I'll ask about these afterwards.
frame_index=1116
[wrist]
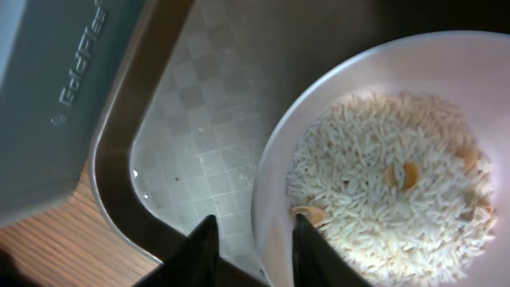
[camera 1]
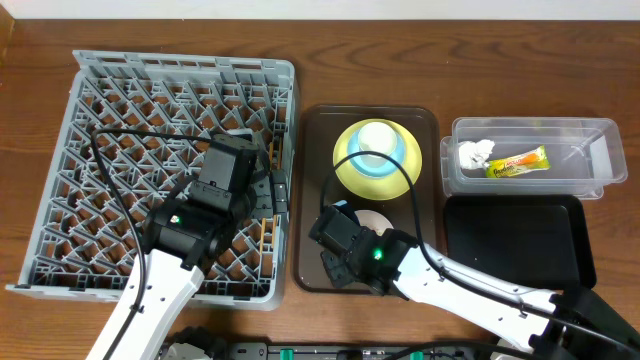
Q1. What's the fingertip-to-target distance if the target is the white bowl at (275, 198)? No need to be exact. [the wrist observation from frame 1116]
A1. about 1 inch

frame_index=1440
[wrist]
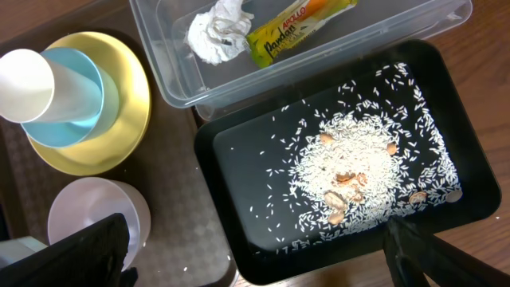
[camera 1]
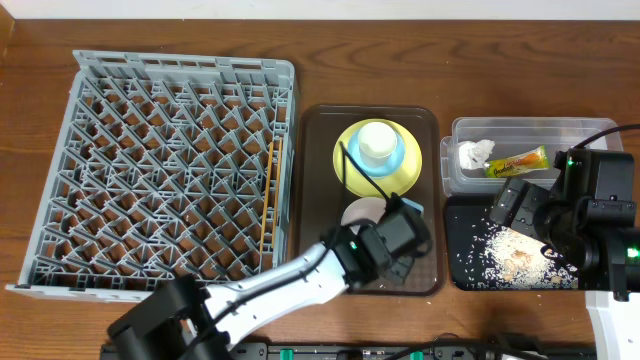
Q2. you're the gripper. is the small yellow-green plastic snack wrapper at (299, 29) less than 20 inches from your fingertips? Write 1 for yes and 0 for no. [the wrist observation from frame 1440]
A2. 1

